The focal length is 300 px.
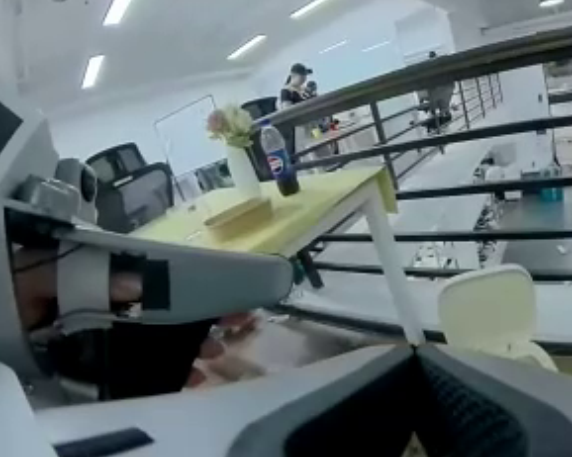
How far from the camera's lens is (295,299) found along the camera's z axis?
169.2cm

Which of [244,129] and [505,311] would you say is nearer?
[505,311]

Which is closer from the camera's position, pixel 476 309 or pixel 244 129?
pixel 476 309

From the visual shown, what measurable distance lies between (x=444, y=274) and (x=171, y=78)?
18.966 feet

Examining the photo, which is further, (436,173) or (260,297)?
(436,173)

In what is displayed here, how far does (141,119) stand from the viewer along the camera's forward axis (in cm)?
505.6

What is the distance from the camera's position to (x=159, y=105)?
17.169 feet

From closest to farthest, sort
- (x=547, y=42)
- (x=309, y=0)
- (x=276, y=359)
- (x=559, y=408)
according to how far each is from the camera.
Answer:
(x=559, y=408) < (x=547, y=42) < (x=276, y=359) < (x=309, y=0)

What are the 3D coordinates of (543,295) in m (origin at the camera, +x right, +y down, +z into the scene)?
(0.912, 0.283, 0.812)

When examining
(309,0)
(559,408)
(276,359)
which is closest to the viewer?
(559,408)

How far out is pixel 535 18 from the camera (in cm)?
363.0

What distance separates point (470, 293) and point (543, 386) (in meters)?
0.47

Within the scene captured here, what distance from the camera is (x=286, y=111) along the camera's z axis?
46.57 inches

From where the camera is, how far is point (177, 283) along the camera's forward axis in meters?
0.13

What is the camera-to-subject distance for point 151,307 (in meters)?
0.12

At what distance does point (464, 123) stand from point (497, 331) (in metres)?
4.38

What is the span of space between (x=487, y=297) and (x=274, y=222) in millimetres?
488

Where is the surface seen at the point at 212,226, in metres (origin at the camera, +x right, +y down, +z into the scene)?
(-0.170, -0.004, 0.734)

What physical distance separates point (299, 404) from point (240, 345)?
5.720 feet

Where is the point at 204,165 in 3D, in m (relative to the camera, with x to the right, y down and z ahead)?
(-1.282, -0.950, 4.837)

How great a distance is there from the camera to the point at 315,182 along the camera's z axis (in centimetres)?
93.0

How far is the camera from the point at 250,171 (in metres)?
0.97
